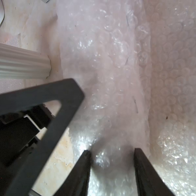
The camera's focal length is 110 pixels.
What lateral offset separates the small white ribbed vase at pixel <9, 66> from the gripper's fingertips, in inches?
Left: 7.2in
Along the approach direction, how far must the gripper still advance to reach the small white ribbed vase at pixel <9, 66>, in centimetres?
13.3cm
